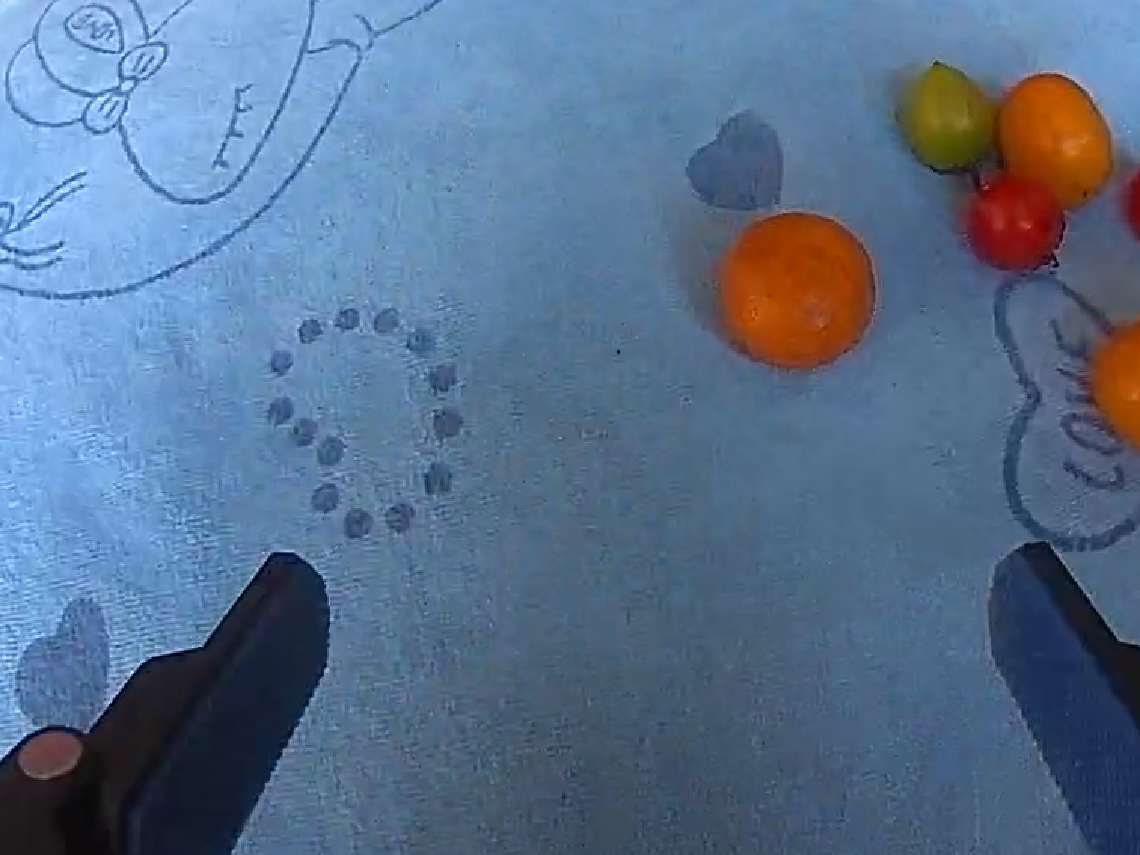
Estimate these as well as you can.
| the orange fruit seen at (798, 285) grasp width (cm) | 3.9 |
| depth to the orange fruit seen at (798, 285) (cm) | 22.2 |
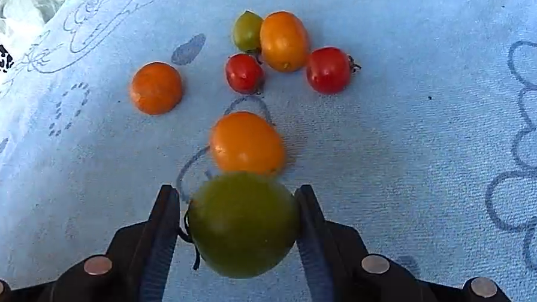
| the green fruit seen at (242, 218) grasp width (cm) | 3.3 |
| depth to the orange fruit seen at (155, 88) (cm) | 26.1 |
